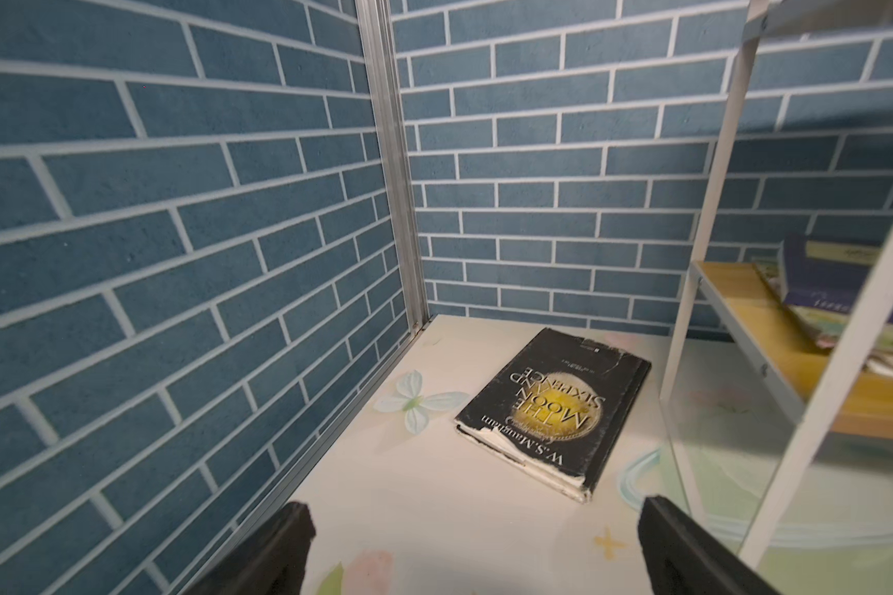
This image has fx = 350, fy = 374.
### Please say distance from gripper finger tip until the black book at [554, 405].
About 31.0 centimetres.

